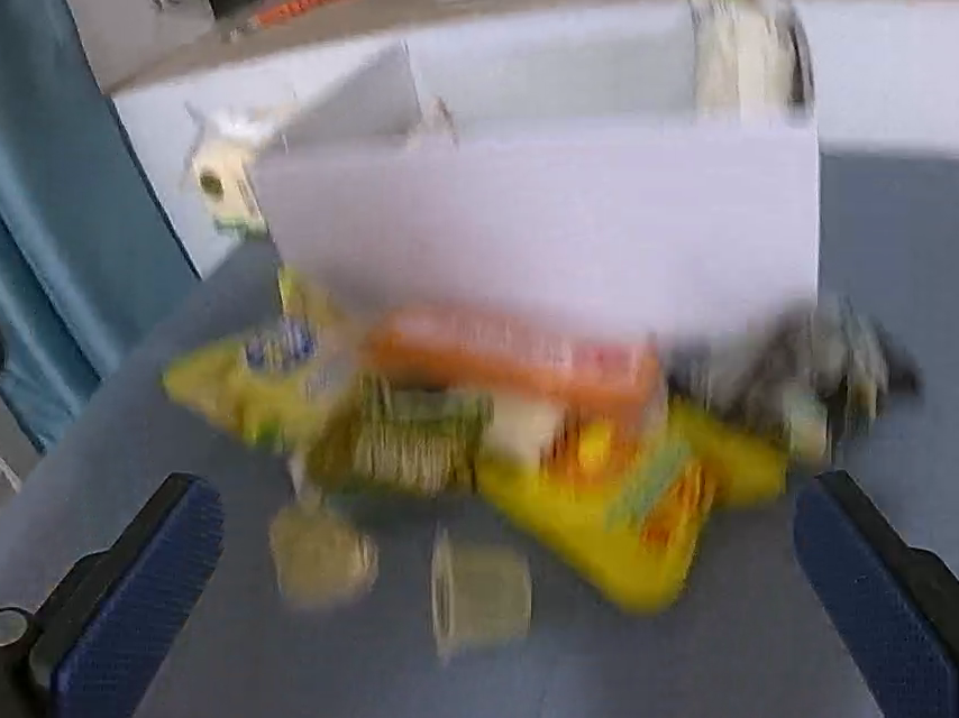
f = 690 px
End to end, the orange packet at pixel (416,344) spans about 13.0 cm.
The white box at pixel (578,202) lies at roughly 30.0 cm from the camera.
